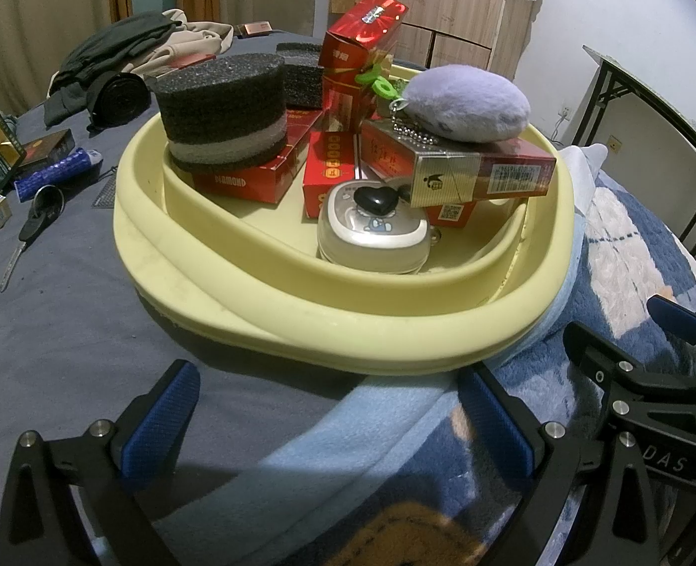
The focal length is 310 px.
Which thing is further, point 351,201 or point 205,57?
point 205,57

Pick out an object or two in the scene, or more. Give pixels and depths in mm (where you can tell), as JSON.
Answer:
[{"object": "pale yellow oval plastic basin", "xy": [341, 327], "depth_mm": 83}, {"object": "upright red box", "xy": [360, 58]}, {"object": "white rounded case", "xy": [373, 235], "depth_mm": 114}, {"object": "flat red carton", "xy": [251, 178], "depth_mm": 153}, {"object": "red-and-gold carton", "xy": [475, 175], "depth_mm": 115}, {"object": "dark round foam block", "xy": [223, 110], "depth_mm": 118}]

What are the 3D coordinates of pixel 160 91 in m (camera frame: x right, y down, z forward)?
(-0.090, -0.094, 0.105)

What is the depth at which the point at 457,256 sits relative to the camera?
15.4 cm

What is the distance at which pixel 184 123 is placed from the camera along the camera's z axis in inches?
4.68

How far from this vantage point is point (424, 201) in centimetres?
11.7

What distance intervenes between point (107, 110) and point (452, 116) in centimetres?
34.1

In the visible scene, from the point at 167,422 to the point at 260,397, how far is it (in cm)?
3.8

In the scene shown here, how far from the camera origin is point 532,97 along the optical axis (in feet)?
4.393

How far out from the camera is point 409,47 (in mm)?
1367

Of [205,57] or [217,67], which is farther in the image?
[205,57]

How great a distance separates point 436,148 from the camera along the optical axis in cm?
10.6

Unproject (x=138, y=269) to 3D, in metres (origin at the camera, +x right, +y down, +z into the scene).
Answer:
(-0.074, -0.004, 0.089)

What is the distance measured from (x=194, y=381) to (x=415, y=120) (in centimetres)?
14.2

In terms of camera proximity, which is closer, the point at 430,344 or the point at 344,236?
the point at 430,344

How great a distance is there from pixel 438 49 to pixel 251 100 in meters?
1.761

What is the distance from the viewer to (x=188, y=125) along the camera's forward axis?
120 millimetres

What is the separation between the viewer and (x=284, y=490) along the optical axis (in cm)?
7.7
